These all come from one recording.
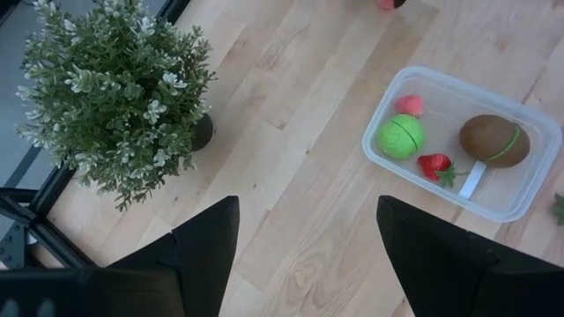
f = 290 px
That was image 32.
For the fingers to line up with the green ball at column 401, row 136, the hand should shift 12.3 centimetres right.
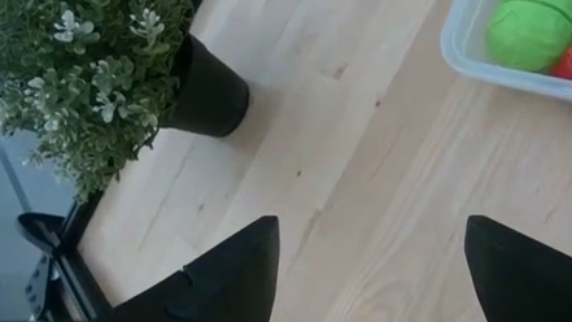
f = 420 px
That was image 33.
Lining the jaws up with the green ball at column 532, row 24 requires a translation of 9.3 centimetres right and 5.0 centimetres up.
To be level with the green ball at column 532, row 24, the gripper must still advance 13.9 centimetres.
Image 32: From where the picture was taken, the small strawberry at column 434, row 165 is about 32.4 centimetres away.
